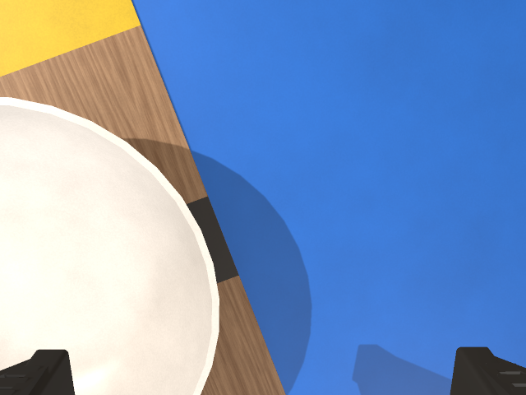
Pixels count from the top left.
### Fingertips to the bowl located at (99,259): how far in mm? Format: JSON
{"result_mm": 131}

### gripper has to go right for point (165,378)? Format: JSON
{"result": false}

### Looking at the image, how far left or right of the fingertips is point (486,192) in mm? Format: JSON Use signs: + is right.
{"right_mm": 116}

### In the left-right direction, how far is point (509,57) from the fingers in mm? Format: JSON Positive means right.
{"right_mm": 122}

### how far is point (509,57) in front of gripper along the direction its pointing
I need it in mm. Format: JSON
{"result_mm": 135}

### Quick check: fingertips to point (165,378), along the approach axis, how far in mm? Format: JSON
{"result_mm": 76}

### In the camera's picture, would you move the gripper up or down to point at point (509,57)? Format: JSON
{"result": "up"}

